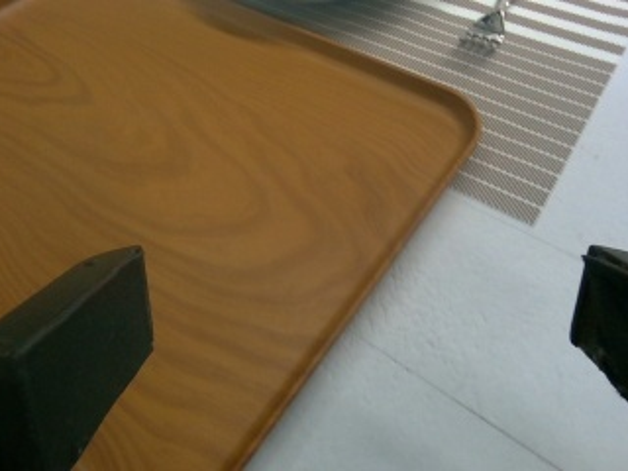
How distant is the spot at <348, 387> from the spot at <436, 201>?
A: 7 cm
B: 5 cm
C: 11 cm
D: 16 cm
C

How distant is the spot at <191, 154> from the spot at <281, 26>?
A: 12 cm
B: 24 cm
A

How distant is the spot at <222, 395> from the spot at <444, 430>?
A: 2 cm
B: 3 cm
C: 5 cm
D: 9 cm
D

